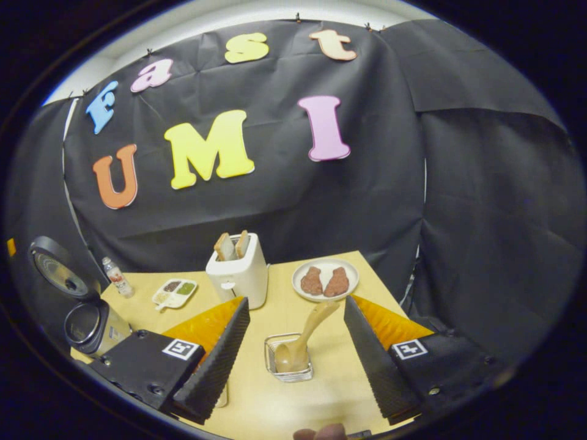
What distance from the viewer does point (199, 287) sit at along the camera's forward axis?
602 millimetres

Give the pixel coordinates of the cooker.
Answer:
(88, 324)

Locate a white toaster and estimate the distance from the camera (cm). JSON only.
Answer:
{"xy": [237, 275], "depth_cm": 44.0}

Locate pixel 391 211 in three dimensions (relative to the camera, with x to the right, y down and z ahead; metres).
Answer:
(0.438, -0.047, 0.810)

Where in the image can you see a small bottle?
[118, 277]

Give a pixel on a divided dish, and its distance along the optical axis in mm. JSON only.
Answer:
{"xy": [175, 292], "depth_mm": 558}

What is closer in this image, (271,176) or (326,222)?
(271,176)

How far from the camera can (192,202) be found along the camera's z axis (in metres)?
0.730

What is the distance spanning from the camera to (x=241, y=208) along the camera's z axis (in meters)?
0.755

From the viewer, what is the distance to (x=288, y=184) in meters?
0.741

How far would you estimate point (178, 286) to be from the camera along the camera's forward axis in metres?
0.592

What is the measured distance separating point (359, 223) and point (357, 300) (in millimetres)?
739

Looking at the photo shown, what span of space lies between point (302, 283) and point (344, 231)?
36.7cm

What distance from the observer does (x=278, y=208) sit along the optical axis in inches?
30.22

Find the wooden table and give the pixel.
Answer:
(269, 410)

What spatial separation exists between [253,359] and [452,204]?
0.908 m

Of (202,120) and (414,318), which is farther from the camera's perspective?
(414,318)

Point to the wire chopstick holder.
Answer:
[288, 370]

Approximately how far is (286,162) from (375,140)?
394 millimetres

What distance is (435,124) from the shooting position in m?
0.579

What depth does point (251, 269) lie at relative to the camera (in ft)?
1.527

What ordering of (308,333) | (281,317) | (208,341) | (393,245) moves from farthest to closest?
(393,245) > (281,317) > (308,333) > (208,341)

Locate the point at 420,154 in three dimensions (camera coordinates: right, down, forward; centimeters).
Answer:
(57.5, -34.1, 70.8)
